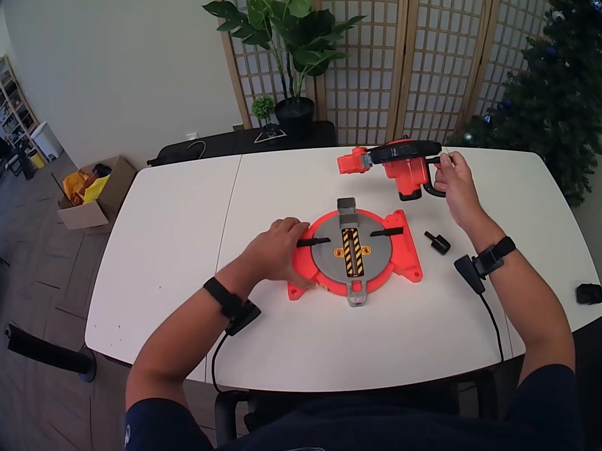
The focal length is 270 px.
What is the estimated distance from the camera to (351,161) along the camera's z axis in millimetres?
500

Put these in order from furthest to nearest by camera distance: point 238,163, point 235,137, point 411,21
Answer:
point 235,137 → point 411,21 → point 238,163

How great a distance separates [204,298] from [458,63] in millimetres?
1381

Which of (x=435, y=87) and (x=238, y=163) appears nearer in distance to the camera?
(x=238, y=163)

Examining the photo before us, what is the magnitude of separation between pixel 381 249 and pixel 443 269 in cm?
14.6

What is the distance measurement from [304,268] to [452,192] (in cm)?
28.8

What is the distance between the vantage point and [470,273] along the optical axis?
0.359 metres

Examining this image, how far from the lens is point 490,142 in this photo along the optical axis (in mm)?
909

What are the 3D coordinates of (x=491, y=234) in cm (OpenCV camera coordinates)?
(28.1, 1.6, 31.9)

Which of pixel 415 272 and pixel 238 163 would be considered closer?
pixel 415 272

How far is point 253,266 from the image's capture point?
0.403 meters

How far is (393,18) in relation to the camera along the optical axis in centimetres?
81.5

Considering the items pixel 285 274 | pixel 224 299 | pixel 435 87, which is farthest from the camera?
pixel 435 87

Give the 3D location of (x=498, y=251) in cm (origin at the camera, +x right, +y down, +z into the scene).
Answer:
(28.8, 4.1, 30.7)

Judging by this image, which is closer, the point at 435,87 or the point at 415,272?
the point at 415,272

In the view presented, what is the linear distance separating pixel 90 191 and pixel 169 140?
673 mm

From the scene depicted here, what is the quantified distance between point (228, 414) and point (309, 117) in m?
1.156

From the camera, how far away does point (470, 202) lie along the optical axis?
1.131 feet

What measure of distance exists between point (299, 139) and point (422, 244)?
2.878ft

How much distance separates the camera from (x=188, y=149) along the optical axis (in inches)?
51.25

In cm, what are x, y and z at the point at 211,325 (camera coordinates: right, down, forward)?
(-13.3, 14.4, 35.0)

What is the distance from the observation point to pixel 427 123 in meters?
1.247

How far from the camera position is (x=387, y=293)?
0.475m
